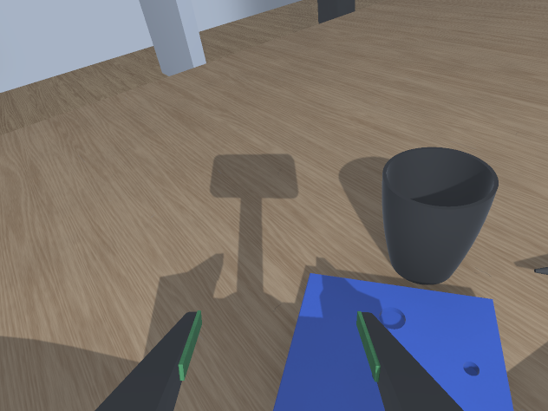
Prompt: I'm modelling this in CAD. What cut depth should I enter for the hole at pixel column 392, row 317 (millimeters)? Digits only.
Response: 3

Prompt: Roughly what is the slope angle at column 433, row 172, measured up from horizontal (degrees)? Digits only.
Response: 86

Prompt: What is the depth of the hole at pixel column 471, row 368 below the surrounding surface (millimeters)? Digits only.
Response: 4

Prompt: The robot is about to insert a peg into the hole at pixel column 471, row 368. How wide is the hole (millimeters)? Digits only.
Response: 6

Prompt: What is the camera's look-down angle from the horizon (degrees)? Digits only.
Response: 39

